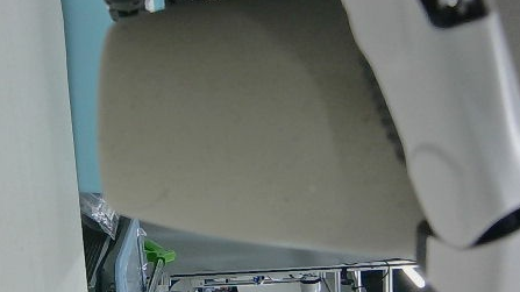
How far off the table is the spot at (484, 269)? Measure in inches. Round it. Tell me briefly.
It's 7 inches up.
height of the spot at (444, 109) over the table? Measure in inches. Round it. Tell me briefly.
Its height is 7 inches.
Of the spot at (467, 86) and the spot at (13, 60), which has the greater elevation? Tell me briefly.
It's the spot at (467, 86).
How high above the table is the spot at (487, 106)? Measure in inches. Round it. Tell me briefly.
Its height is 7 inches.
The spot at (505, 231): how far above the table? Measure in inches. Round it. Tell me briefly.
It's 7 inches up.
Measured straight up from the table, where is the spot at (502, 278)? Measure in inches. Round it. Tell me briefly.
Its height is 7 inches.
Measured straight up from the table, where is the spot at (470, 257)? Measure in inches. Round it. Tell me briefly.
It's 7 inches up.
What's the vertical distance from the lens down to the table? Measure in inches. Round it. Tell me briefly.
It's 6 inches up.
